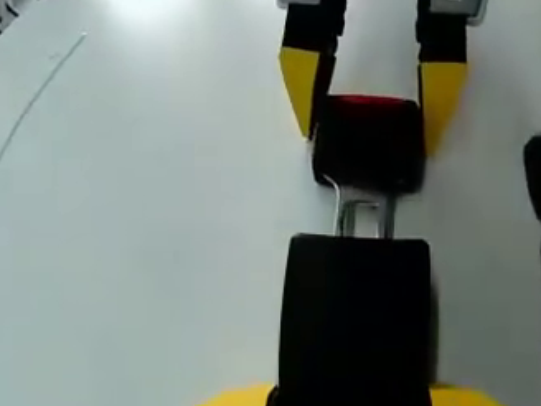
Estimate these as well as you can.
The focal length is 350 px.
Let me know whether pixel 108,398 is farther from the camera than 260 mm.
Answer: No
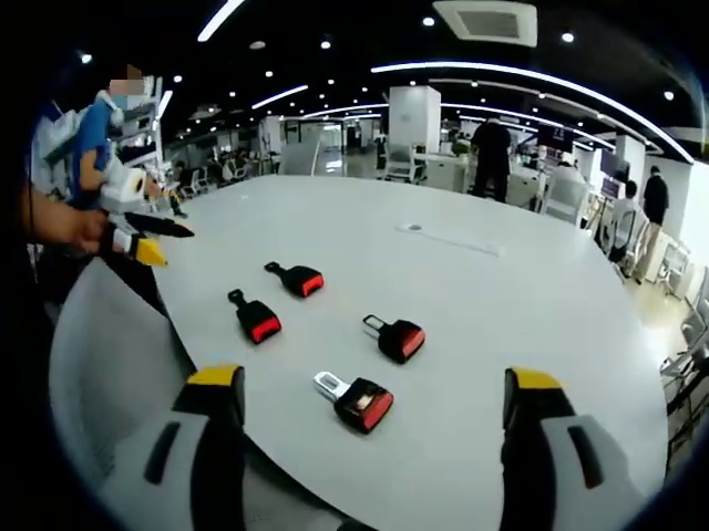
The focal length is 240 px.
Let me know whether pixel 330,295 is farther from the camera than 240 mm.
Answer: Yes
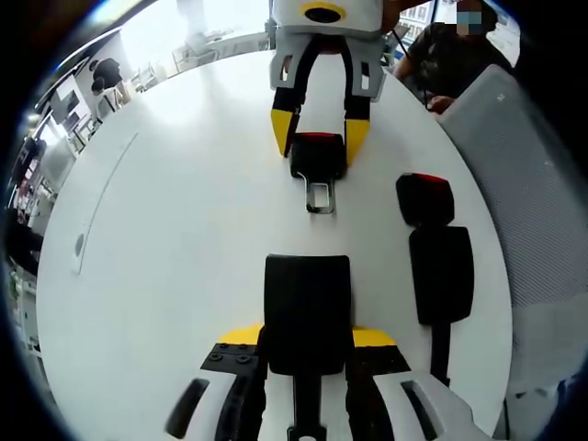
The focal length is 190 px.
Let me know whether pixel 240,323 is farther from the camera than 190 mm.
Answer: No
